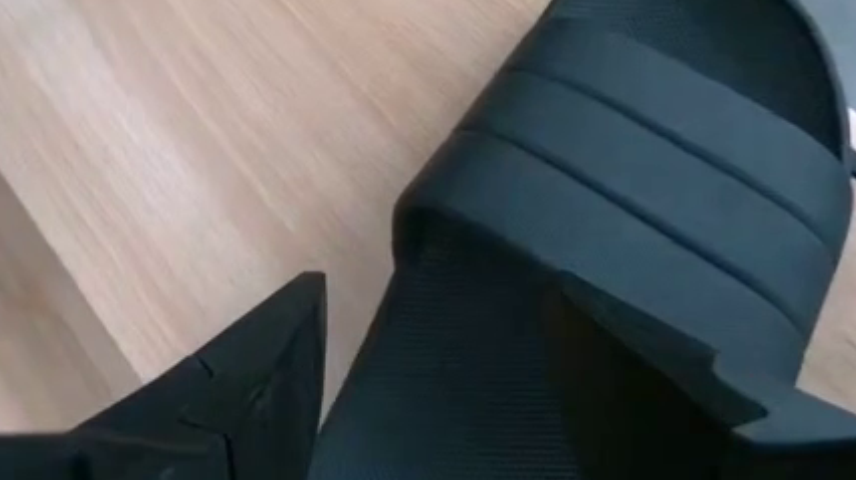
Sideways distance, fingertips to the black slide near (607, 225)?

4.2 cm right

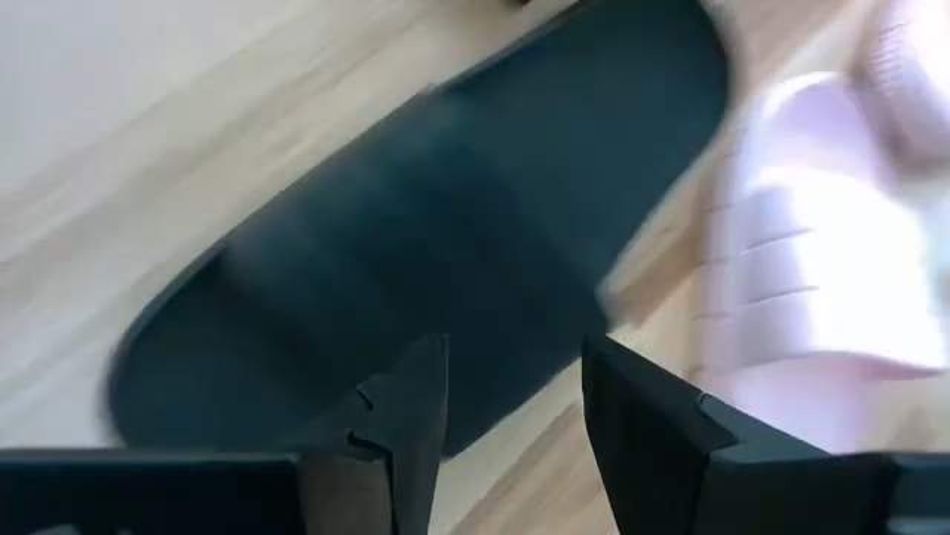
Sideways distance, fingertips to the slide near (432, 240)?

2.6 cm left

